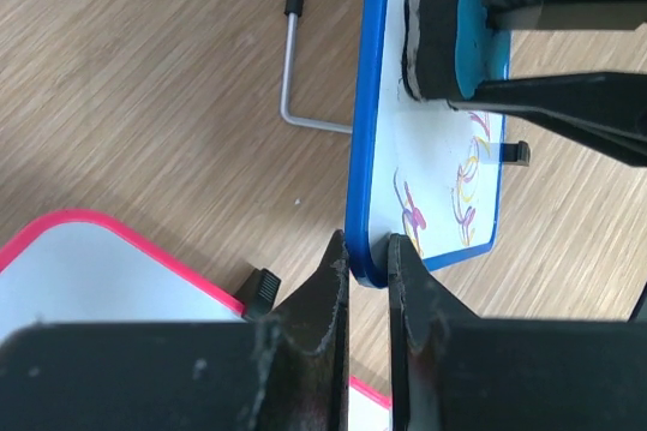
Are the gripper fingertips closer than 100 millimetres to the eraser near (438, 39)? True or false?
True.
